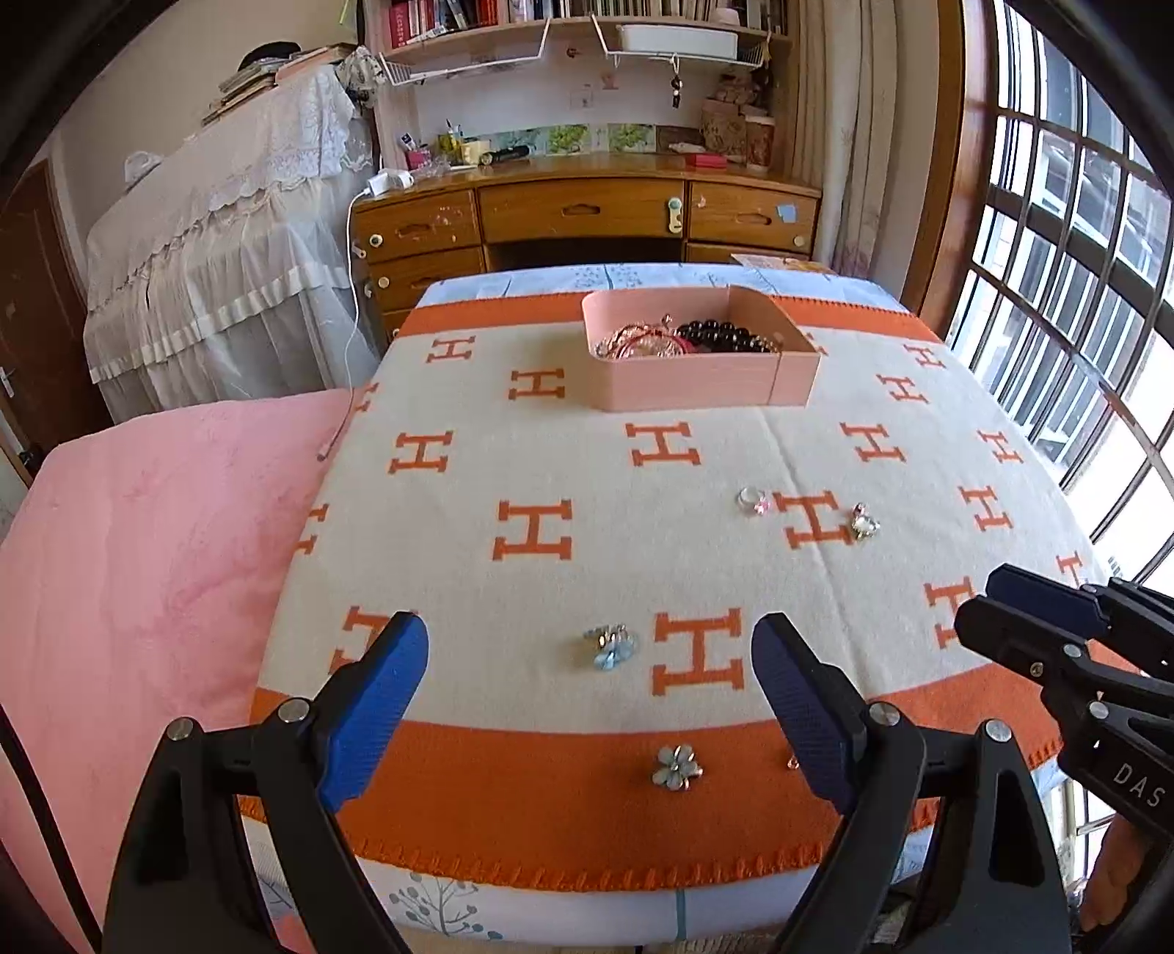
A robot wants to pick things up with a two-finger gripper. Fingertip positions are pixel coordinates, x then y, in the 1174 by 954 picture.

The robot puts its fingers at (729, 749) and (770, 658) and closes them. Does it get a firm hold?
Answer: No

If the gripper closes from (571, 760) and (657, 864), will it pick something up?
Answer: No

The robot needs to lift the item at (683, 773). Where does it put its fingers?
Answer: [[642, 737], [702, 801]]

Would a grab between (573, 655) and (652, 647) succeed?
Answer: Yes

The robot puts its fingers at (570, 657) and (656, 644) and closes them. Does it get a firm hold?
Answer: Yes

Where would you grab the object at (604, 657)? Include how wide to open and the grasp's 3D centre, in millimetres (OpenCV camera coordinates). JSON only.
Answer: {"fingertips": [[608, 595], [613, 706]], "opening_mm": 60, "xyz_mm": [13, 73, 213]}

